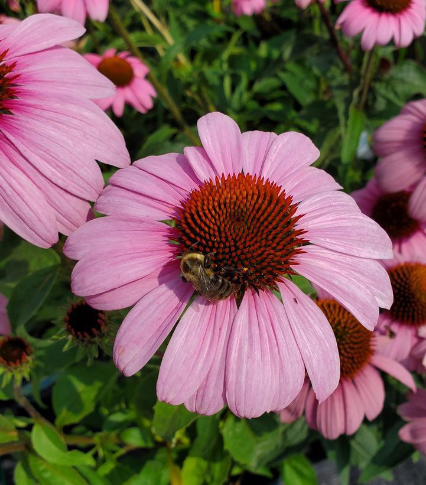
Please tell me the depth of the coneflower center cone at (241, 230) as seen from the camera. roughly 19.0 cm
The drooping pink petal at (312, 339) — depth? roughly 18.0 cm
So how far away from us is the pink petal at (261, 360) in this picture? roughly 17.4 cm
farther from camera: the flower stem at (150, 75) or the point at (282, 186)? the flower stem at (150, 75)
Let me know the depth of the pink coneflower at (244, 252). roughly 18.8 cm
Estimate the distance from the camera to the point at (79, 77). roughly 19.8 cm
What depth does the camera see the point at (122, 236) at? roughly 18.3 cm
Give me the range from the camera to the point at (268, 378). roughly 17.3 cm
